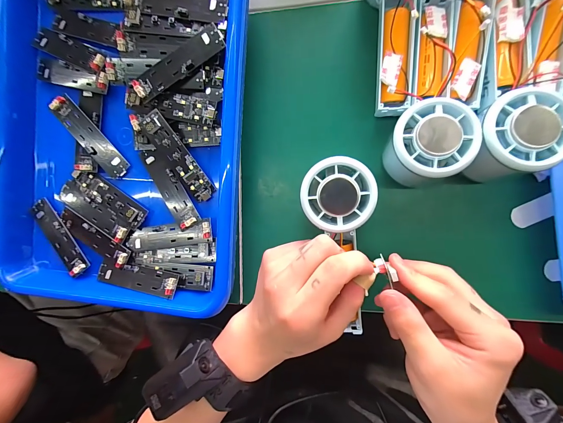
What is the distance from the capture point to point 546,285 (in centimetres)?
23.1

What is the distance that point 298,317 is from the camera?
17.1cm

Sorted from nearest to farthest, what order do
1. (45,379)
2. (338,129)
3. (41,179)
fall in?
(338,129) → (41,179) → (45,379)

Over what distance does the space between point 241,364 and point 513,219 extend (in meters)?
0.271

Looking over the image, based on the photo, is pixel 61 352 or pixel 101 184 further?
pixel 61 352

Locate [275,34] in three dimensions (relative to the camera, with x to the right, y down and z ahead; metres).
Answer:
(-0.006, -0.173, 0.257)

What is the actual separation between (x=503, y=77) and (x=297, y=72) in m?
0.171

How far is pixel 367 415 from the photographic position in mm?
284

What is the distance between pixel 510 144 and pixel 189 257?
0.275 m

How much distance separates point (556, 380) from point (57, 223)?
1445 millimetres

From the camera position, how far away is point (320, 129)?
26.2 cm

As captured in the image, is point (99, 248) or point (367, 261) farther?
point (99, 248)

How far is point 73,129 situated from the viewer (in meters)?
0.268

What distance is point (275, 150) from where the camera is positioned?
0.874 feet

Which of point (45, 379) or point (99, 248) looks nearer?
point (99, 248)

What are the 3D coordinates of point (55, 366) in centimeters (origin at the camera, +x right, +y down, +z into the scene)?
(-41.1, 28.1, 48.1)

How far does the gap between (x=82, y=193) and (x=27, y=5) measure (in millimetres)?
207

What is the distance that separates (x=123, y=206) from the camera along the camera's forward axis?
0.265 meters

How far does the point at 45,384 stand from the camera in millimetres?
466

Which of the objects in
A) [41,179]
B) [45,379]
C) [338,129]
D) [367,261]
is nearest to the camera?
[367,261]

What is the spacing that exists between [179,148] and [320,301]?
0.613 ft

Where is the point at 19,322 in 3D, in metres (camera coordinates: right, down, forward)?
(-0.407, 0.172, 0.409)

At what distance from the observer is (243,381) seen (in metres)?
0.225
